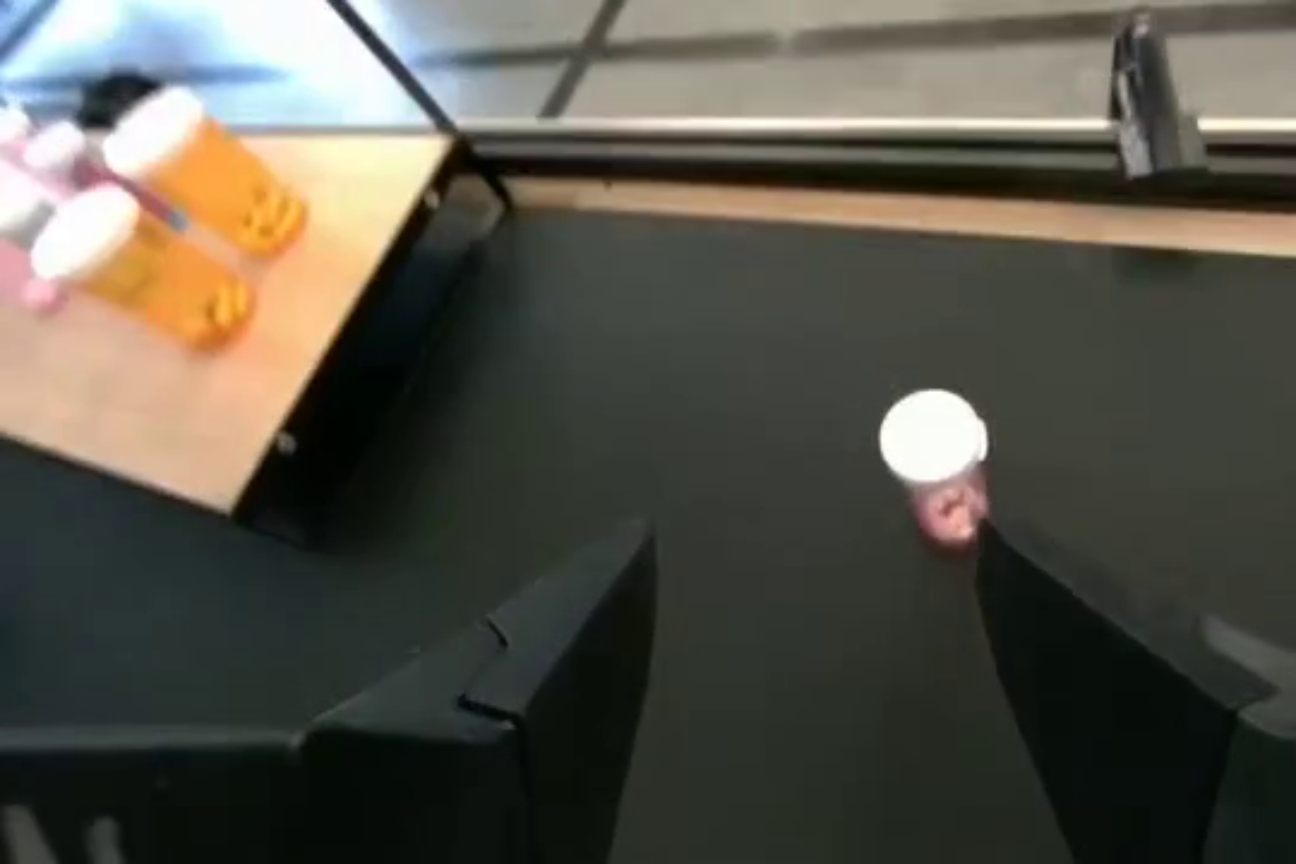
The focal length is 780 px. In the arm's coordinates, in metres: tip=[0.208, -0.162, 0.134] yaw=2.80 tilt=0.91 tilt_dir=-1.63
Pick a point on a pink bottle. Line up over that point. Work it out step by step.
Pink bottle: at (934, 435)
Going straight down, the gripper lands at: (968, 712)
Offset right in the image ≈ 0.007 m (as if seen from straight overhead; perspective puts the point's pixel left of the landing spot)
Offset up in the image ≈ 0.060 m
Image right, in the arm's axes = (cos(yaw), sin(yaw)) = (cos(2.80), sin(2.80)) = (-0.942, 0.335)
Image up, in the arm's axes = (-sin(yaw), cos(yaw)) = (-0.335, -0.942)
Move = offset right × image right + offset up × image up = 0.007 × (-0.942, 0.335) + 0.060 × (-0.335, -0.942) = (-0.027, -0.054) m
Target = tip + move = (0.208, -0.162) + (-0.027, -0.054) = (0.181, -0.216) m
Distance to move = √((-0.027)² + (-0.054)²) = 0.060 m
Lined up before moving (within 0.02 m)? 0.060 ≥ 0.02, so no
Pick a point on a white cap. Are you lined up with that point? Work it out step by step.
White cap: at (154, 130)
Going straight down, the gripper lands at: (968, 712)
Offset right in the image ≈ -0.306 m
Offset up in the image ≈ 0.239 m
Image right, in the arm's axes = (cos(yaw), sin(yaw)) = (cos(2.80), sin(2.80)) = (-0.942, 0.335)
Image up, in the arm's axes = (-sin(yaw), cos(yaw)) = (-0.335, -0.942)
Move = offset right × image right + offset up × image up = -0.306 × (-0.942, 0.335) + 0.239 × (-0.335, -0.942) = (0.208, -0.328) m
Target = tip + move = (0.208, -0.162) + (0.208, -0.328) = (0.416, -0.490) m
Distance to move = √(0.208² + (-0.328)²) = 0.388 m
Lined up (within 0.02 m)? 0.388 ≥ 0.02, so no
